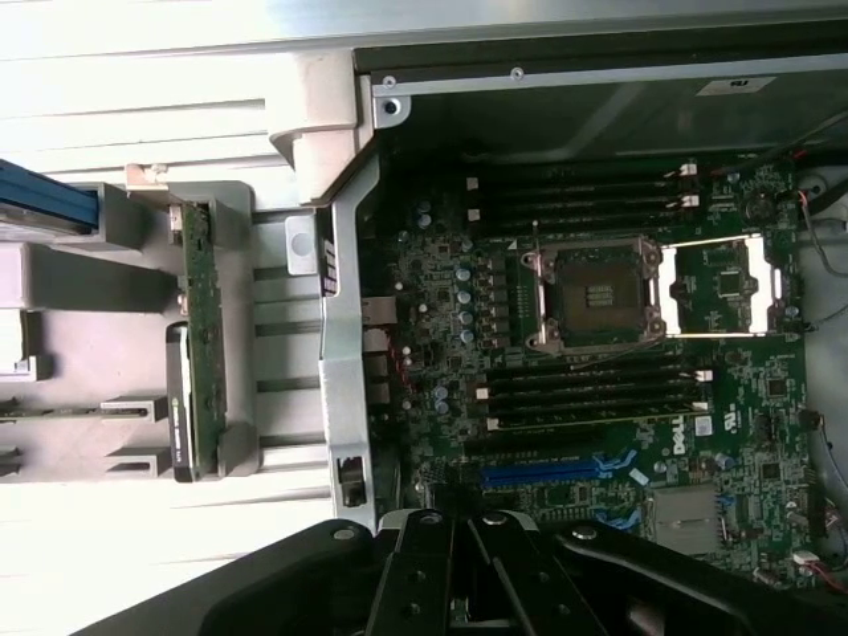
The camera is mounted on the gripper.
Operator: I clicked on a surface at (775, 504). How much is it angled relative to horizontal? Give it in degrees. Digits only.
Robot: 2
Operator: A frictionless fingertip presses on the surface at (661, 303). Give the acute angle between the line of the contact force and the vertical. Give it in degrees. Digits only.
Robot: 37
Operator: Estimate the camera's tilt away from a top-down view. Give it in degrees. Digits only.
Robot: 1
